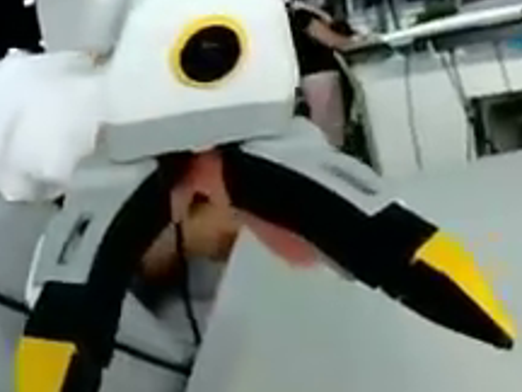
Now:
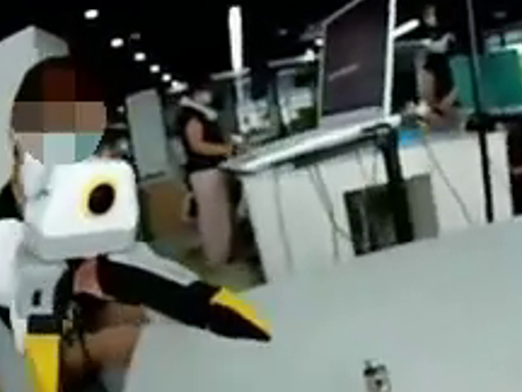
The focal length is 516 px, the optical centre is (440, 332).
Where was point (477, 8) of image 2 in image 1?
out of view
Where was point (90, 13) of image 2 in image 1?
out of view
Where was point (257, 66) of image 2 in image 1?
out of view
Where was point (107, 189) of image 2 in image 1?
moved
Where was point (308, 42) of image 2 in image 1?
out of view
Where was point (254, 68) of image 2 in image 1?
out of view
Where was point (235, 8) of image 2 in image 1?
out of view
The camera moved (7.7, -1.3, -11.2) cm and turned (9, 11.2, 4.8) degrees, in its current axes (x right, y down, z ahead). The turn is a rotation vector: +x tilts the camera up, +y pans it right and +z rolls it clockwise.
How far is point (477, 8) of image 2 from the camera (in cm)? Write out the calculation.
Same point in image 1: out of view, so can't triangulate
Depth ≈ 179.5 cm
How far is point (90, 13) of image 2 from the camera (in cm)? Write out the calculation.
Same point in image 1: out of view, so can't triangulate
Depth ≈ 312.7 cm
